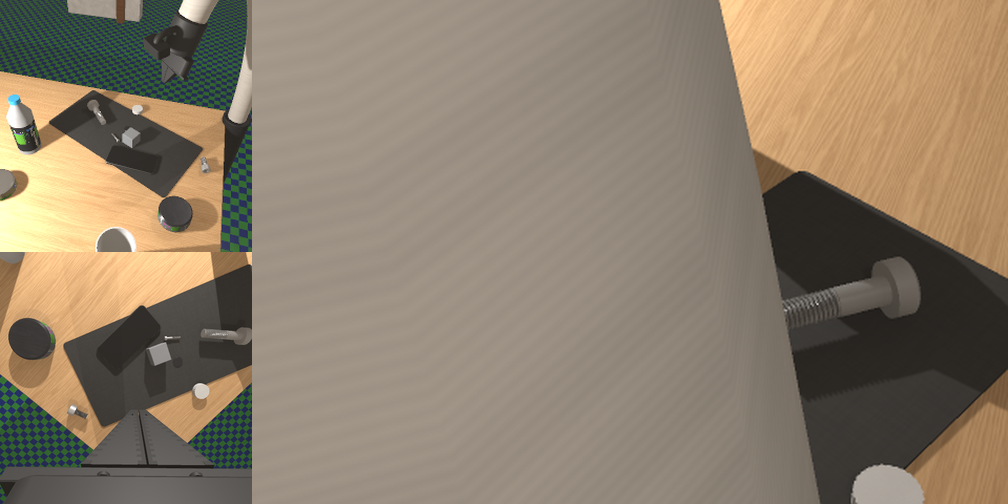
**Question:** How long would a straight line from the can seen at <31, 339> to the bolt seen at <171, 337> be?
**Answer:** Taking depth into account, the can seen at <31, 339> and the bolt seen at <171, 337> are 30.2 centimetres apart.

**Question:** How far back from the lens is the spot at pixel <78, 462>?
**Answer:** The spot at pixel <78, 462> is at a depth of 113.5 centimetres.

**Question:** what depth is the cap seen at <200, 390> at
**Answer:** The image puts the cap seen at <200, 390> at a depth of 38.3 centimetres.

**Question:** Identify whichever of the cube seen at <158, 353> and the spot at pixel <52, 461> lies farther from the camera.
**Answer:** Looking at the cube seen at <158, 353> and the spot at pixel <52, 461>, the one further back is the spot at pixel <52, 461>.

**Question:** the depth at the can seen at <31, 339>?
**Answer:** From the lens, the can seen at <31, 339> is about 31.9 centimetres away.

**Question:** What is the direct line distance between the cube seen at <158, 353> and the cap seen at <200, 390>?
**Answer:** The estimated distance from the cap seen at <200, 390> to the cube seen at <158, 353> is 14.7 centimetres.

